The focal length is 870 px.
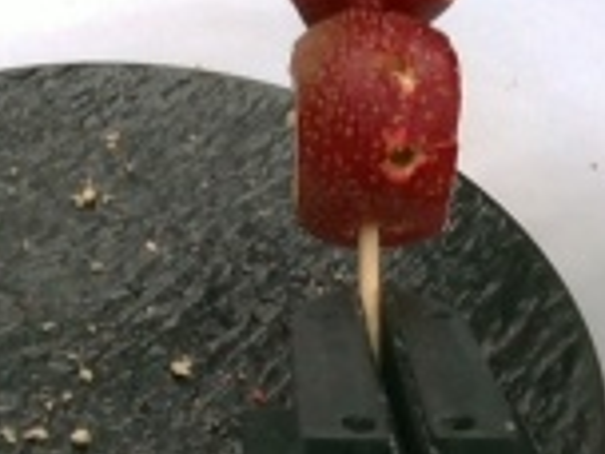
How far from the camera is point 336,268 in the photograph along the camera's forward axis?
0.797 ft

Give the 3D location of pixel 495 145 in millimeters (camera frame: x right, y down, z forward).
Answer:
(73, -30, 335)

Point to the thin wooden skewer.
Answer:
[368,264]

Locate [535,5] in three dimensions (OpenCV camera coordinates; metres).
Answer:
(0.117, -0.110, 0.452)

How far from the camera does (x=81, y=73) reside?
273 millimetres

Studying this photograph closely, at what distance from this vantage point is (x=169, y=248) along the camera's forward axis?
235 mm

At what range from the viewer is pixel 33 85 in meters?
0.263

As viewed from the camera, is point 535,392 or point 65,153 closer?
point 535,392

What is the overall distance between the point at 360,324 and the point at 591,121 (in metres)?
0.295

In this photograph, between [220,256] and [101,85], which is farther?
[101,85]

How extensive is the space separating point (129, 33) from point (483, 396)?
0.955 feet

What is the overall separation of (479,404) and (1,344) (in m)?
0.144

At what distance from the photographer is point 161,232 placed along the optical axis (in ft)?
0.787

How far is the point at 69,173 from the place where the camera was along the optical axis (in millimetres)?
248

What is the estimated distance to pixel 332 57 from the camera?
10.1 cm

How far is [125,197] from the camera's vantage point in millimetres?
247

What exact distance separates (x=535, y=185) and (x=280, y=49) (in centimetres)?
11.6

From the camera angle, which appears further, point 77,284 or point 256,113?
point 256,113
